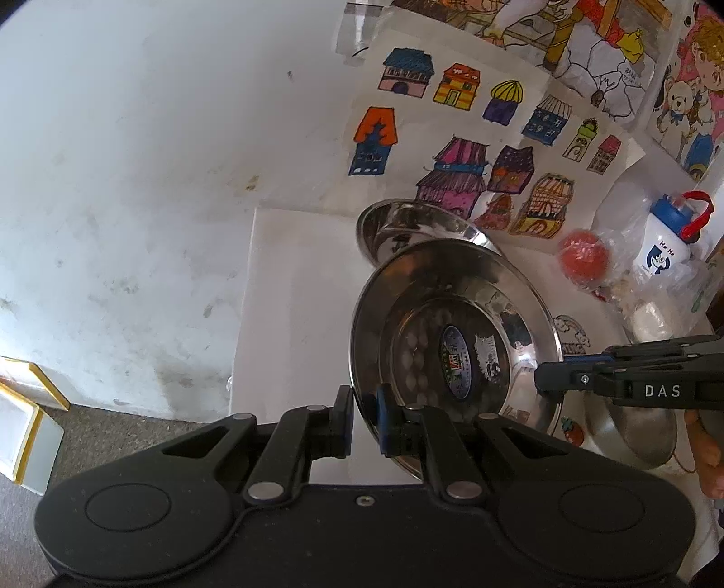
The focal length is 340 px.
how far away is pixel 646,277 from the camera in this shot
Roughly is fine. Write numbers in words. fourteen inches
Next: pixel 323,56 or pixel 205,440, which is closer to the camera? pixel 205,440
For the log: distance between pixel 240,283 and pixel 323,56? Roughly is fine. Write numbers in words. twelve inches
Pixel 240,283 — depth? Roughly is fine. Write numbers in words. seventeen inches
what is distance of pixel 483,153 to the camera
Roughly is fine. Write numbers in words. thirteen inches
